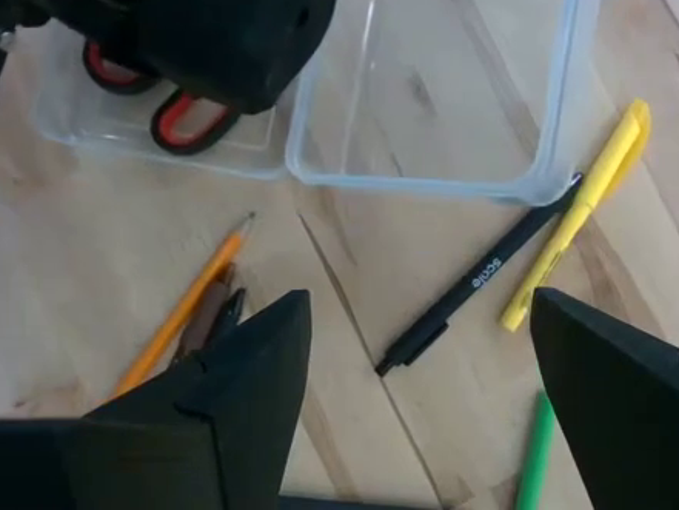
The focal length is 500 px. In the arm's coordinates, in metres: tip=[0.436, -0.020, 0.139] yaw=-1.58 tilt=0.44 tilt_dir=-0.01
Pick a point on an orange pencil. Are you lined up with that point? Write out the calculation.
Orange pencil: pixel (143, 364)
Going straight down, the gripper lands at: (404, 292)
Error right in the image ≈ -0.128 m
Error up in the image ≈ -0.035 m
Image right, in the arm's axes = (cos(yaw), sin(yaw)) = (cos(-1.58), sin(-1.58)) = (-0.009, -1.000)
Image up, in the arm's axes = (-sin(yaw), cos(yaw)) = (1.000, -0.009)
Move = error right × image right + error up × image up = -0.128 × (-0.009, -1.000) + (-0.035) × (1.000, -0.009) = (-0.034, 0.128) m
New position = tip + move = (0.436, -0.020) + (-0.034, 0.128) = (0.402, 0.108) m
Length of the move = √((-0.034)² + 0.128²) = 0.132 m
Lined up (within 0.02 m)? 0.132 ≥ 0.02, so no
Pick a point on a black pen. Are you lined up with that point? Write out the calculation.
Black pen: pixel (430, 325)
Going straight down, the gripper lands at: (404, 292)
Error right in the image ≈ 0.012 m
Error up in the image ≈ -0.017 m
Image right, in the arm's axes = (cos(yaw), sin(yaw)) = (cos(-1.58), sin(-1.58)) = (-0.009, -1.000)
Image up, in the arm's axes = (-sin(yaw), cos(yaw)) = (1.000, -0.009)
Move = error right × image right + error up × image up = 0.012 × (-0.009, -1.000) + (-0.017) × (1.000, -0.009) = (-0.017, -0.012) m
New position = tip + move = (0.436, -0.020) + (-0.017, -0.012) = (0.419, -0.032) m
Length of the move = √((-0.017)² + (-0.012)²) = 0.021 m
Lined up (within 0.02 m)? 0.021 ≥ 0.02, so no
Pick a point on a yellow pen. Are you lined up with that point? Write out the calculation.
Yellow pen: pixel (619, 156)
Going straight down, the gripper lands at: (404, 292)
Error right in the image ≈ 0.111 m
Error up in the image ≈ 0.070 m
Image right, in the arm's axes = (cos(yaw), sin(yaw)) = (cos(-1.58), sin(-1.58)) = (-0.009, -1.000)
Image up, in the arm's axes = (-sin(yaw), cos(yaw)) = (1.000, -0.009)
Move = error right × image right + error up × image up = 0.111 × (-0.009, -1.000) + 0.070 × (1.000, -0.009) = (0.069, -0.112) m
New position = tip + move = (0.436, -0.020) + (0.069, -0.112) = (0.505, -0.132) m
Length of the move = √(0.069² + (-0.112)²) = 0.132 m
Lined up (within 0.02 m)? 0.132 ≥ 0.02, so no
